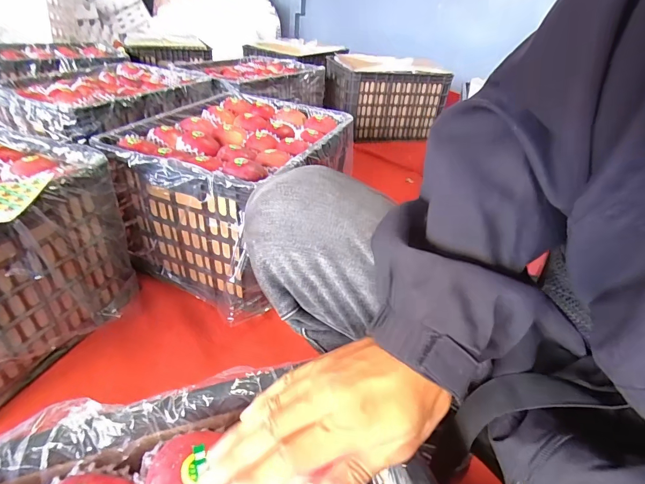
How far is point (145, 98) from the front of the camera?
997mm

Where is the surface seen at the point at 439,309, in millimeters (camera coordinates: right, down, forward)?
(75, 43, 241)

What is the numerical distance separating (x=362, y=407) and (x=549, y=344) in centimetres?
21.3

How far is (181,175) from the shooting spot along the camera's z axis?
25.08 inches

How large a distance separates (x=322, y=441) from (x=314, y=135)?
2.507ft

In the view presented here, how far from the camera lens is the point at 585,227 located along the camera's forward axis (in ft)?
0.73

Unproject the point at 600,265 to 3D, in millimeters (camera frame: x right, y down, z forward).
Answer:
(174, 15, 236)

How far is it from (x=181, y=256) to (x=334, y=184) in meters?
0.57

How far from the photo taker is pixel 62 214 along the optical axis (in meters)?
0.58

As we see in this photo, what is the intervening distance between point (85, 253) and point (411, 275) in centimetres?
61.6

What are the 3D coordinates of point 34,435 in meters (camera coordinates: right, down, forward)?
(-0.204, 0.137, 0.267)

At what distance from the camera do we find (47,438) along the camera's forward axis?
26.7 centimetres

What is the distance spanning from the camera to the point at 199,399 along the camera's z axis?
297 mm

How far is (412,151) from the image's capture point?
1574 mm

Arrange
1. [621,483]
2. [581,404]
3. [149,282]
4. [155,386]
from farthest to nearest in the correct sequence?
[149,282] > [155,386] > [581,404] > [621,483]

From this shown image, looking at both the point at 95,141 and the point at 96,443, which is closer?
the point at 96,443

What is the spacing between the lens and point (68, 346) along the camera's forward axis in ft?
2.22

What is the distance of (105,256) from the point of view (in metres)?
0.69

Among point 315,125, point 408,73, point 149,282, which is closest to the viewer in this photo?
point 149,282

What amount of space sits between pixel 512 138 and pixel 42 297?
698mm

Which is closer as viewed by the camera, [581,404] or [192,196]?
[581,404]

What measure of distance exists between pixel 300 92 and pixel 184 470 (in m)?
1.38

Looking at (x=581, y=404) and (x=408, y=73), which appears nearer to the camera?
(x=581, y=404)
